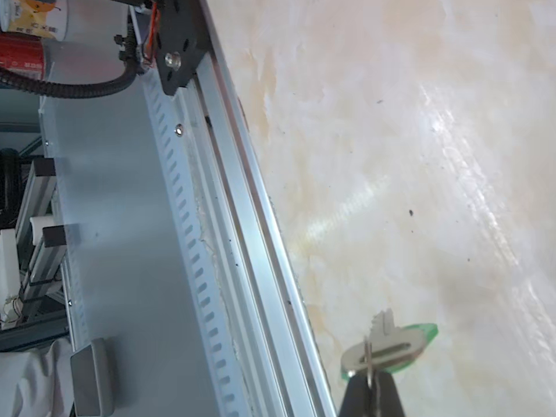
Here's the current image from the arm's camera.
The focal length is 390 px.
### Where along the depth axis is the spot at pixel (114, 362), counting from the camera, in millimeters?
522

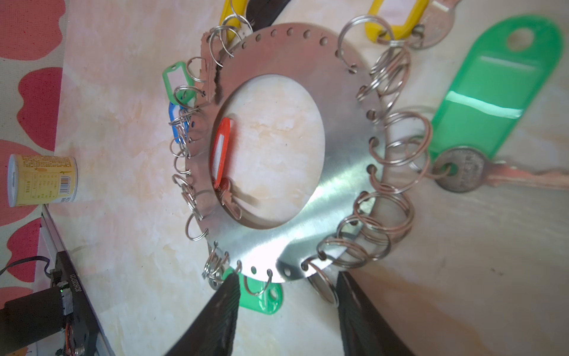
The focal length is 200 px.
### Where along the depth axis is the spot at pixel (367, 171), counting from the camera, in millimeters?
92

